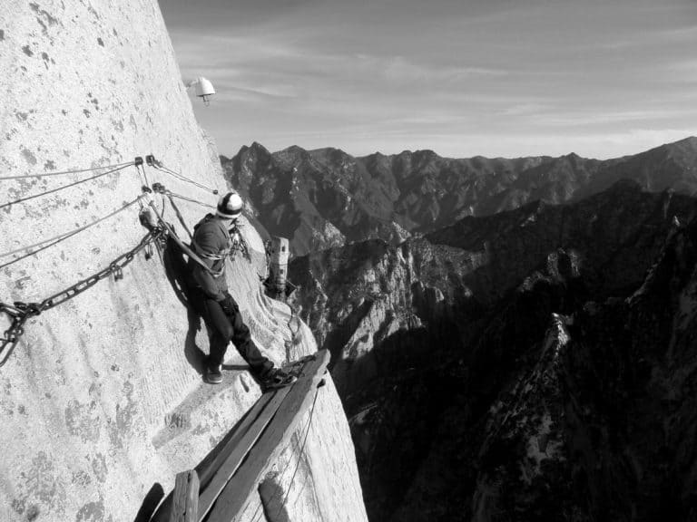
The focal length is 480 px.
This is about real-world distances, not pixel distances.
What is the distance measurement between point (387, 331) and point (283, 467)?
55.5 m

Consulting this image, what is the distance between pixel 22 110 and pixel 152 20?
12.2 feet

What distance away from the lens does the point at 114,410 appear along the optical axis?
423 cm

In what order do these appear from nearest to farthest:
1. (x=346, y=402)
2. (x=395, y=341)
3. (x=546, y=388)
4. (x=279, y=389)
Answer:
(x=279, y=389) < (x=546, y=388) < (x=346, y=402) < (x=395, y=341)

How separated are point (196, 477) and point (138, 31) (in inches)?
210

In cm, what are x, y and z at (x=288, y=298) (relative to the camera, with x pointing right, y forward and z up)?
(-155, 1220, -97)

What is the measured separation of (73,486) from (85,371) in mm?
879

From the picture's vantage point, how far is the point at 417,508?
30312mm

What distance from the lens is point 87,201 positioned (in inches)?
173

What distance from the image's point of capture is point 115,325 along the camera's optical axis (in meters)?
4.45

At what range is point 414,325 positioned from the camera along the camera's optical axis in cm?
6234

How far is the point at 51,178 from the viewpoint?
13.2 ft

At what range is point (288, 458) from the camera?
584 cm

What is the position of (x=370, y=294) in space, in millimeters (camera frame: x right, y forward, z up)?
(3169, 67750, -4721)

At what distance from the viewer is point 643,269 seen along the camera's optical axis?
5988cm

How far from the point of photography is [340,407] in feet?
33.7

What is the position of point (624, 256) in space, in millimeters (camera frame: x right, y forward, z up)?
(36622, 63000, 661)

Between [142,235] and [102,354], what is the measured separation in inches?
55.9

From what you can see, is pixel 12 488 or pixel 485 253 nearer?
pixel 12 488

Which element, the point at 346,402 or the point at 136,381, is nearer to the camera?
the point at 136,381

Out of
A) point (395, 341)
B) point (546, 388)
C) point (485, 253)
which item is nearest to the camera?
point (546, 388)

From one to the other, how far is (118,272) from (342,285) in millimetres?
67985

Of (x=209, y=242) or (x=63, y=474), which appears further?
(x=209, y=242)
